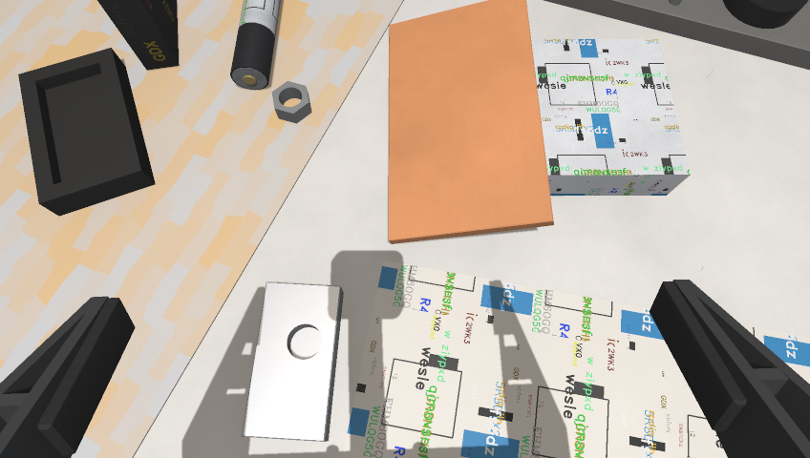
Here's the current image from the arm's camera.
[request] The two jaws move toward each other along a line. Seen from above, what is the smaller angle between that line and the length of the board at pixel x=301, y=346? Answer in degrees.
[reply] 85 deg
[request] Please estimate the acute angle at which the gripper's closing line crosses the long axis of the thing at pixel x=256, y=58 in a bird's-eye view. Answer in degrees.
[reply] 87 deg
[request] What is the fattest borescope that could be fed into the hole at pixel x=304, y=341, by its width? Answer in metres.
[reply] 0.016 m
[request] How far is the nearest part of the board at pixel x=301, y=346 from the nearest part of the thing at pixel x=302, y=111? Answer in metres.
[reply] 0.096 m
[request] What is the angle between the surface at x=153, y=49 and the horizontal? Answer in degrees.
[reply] 90 deg
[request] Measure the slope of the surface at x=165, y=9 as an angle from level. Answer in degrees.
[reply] 90 deg
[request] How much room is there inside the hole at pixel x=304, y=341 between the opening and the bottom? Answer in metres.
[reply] 0.009 m
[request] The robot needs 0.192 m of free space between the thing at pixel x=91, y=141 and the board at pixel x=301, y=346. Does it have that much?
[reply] no
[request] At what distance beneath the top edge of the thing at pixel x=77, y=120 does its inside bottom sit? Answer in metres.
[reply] 0.008 m
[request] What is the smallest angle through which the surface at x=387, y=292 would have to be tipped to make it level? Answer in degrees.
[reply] 0 deg
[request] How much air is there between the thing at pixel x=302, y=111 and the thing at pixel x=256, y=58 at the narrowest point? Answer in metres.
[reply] 0.008 m
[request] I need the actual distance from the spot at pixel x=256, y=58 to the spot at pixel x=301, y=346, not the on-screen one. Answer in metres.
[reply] 0.158 m
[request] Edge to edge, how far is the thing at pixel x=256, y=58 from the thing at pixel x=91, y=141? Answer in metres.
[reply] 0.056 m
